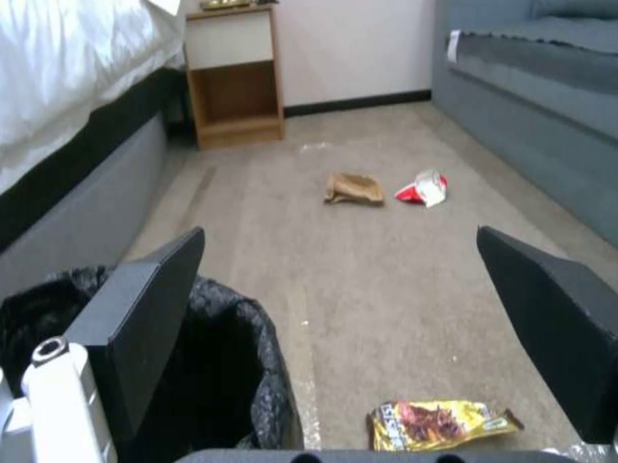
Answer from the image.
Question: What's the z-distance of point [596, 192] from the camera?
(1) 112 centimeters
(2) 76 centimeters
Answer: 2

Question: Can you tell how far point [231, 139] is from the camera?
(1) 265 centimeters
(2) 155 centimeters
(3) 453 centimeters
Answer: 2

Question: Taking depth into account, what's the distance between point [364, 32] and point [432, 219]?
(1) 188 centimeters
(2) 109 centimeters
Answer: 2

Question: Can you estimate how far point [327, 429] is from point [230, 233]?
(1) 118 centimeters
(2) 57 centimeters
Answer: 2

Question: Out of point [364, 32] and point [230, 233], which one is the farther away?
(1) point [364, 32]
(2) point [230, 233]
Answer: 1

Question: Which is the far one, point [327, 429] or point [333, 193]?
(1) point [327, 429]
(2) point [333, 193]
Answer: 2

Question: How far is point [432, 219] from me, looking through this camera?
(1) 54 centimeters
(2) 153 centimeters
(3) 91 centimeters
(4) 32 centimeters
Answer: 3

